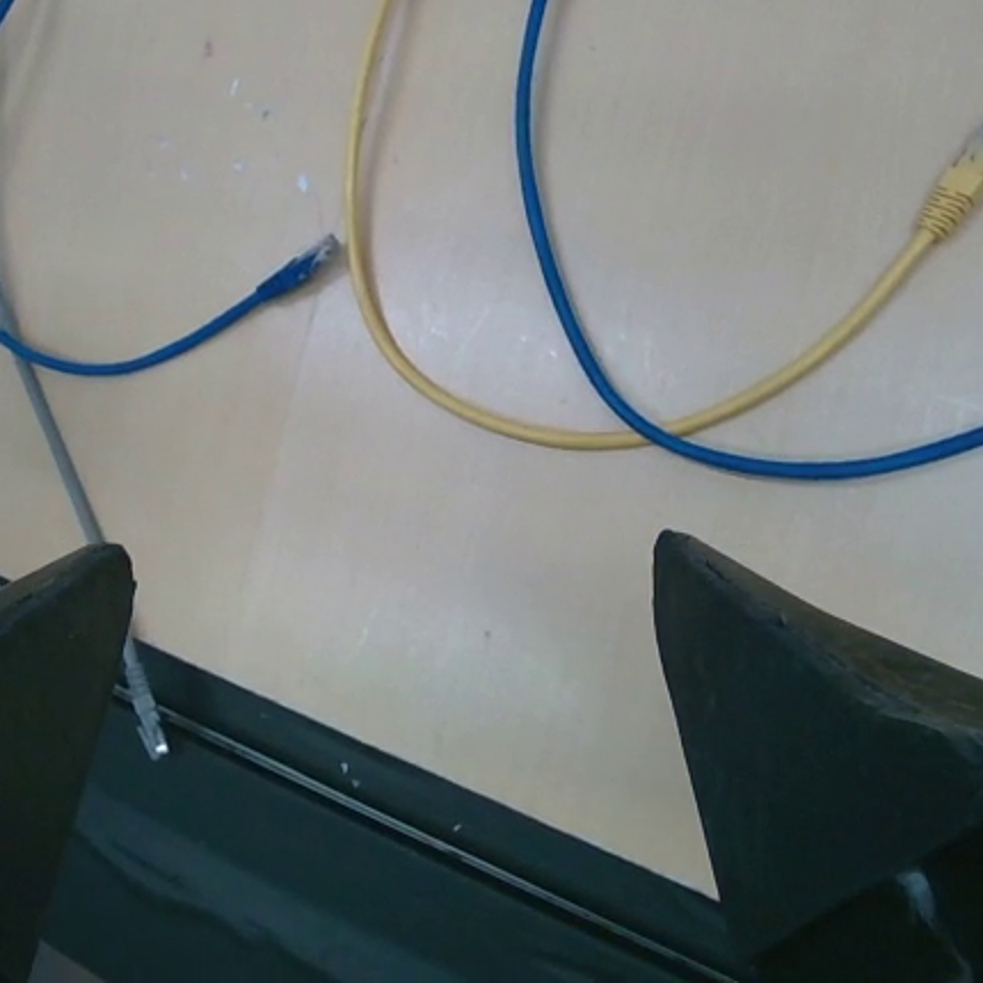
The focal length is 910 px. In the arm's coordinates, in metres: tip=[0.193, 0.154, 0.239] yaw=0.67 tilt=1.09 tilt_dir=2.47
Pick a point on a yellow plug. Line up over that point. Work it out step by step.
Yellow plug: pixel (961, 188)
Spot straight below the gripper: (637, 575)
Offset right in the picture ≈ 0.119 m
Offset up in the picture ≈ 0.126 m
Picture right, in the arm's axes = (cos(yaw), sin(yaw)) = (cos(0.67), sin(0.67)) = (0.784, 0.621)
Picture up, in the arm's axes = (-sin(yaw), cos(yaw)) = (-0.621, 0.784)
Move = offset right × picture right + offset up × picture up = 0.119 × (0.784, 0.621) + 0.126 × (-0.621, 0.784) = (0.015, 0.173) m
Goal = tip + move = (0.193, 0.154) + (0.015, 0.173) = (0.208, 0.327) m
Distance to move = √(0.015² + 0.173²) = 0.174 m
Lined up to begin with (within 0.02 m)? 0.174 ≥ 0.02, so no
